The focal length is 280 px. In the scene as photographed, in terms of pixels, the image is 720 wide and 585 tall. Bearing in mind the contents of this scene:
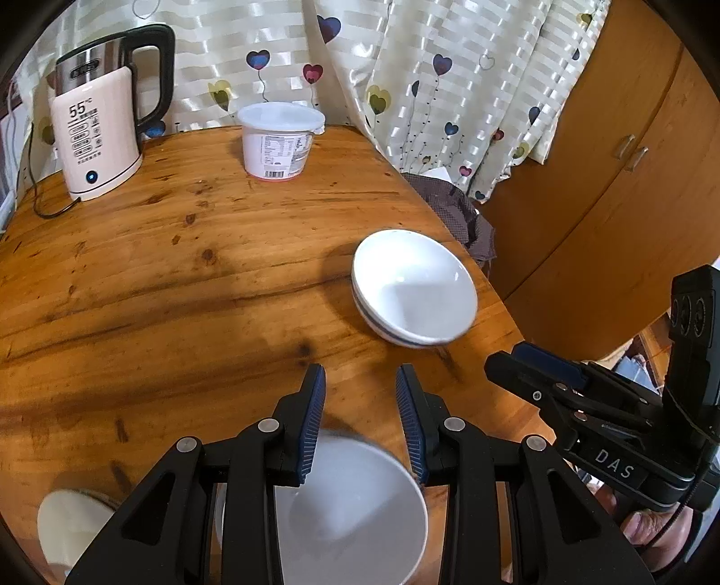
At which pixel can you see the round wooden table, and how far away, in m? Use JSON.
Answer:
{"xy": [180, 279], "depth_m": 0.224}

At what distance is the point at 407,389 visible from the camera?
100 millimetres

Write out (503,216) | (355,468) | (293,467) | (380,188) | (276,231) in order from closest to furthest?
(293,467) → (355,468) → (276,231) → (380,188) → (503,216)

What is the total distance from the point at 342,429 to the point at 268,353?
0.275 feet

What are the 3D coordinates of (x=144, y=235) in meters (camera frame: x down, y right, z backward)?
(-0.074, -0.239, -0.236)

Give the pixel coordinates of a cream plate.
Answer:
(68,527)

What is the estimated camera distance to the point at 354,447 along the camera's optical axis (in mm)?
137

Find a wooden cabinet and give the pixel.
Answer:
[630, 180]

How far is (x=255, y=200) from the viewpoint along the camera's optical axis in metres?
0.311

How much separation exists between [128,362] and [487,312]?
14.91 inches

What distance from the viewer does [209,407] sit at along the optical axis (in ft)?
0.575

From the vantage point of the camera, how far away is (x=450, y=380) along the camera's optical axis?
0.807 feet

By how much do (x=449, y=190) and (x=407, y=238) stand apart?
564mm

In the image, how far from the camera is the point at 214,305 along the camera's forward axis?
0.222 metres

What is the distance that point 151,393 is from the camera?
0.536ft

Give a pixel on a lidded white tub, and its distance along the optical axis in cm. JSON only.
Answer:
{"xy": [279, 140], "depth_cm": 28.4}

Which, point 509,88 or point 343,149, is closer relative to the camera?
point 343,149

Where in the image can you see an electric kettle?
(99,131)

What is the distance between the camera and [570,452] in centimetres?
7.5

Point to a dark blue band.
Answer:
(369,316)

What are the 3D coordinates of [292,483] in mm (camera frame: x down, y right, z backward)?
(53, -19, -67)

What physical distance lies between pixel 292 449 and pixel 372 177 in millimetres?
422

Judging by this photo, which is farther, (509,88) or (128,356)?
(509,88)
